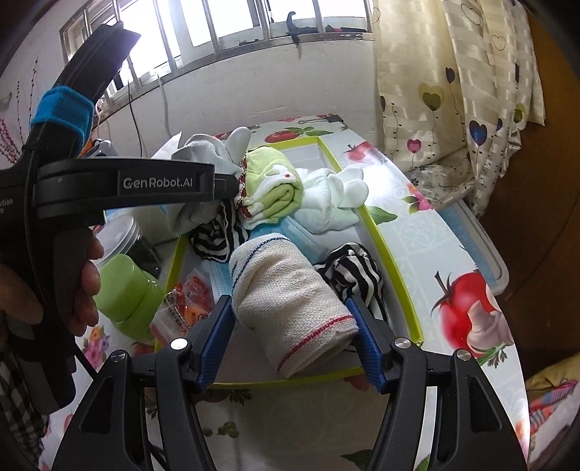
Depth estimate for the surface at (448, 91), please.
0.338 m

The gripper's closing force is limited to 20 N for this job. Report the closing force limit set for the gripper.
The closing force limit is 20 N.

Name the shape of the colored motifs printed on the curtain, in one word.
Heart

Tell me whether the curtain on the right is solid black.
No, the curtain is a pale cream color with heart shapes on it.

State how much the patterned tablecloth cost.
Can't tell from the photo.

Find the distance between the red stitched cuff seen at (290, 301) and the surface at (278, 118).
0.594 m

